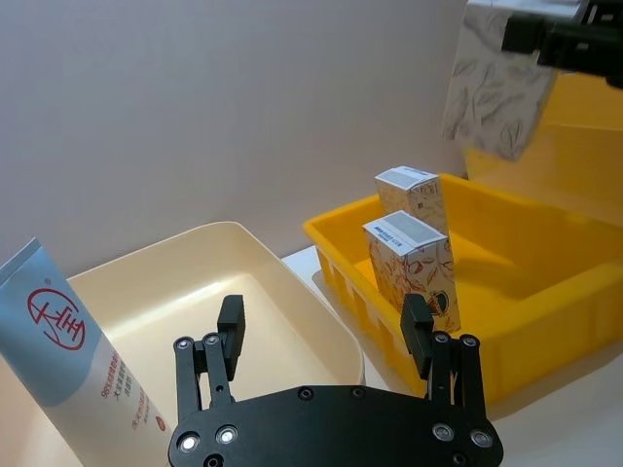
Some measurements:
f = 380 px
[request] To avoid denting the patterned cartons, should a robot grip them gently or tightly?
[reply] Gently
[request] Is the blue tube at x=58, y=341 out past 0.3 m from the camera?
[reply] no
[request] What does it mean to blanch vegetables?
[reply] Boil briefly, then cool quickly
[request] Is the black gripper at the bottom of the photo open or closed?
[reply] It is open
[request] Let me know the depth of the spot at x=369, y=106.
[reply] 0.498 m
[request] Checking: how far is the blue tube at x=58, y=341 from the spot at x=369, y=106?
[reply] 0.429 m
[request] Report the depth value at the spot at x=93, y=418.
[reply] 0.197 m
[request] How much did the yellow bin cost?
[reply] Can't tell from the photo
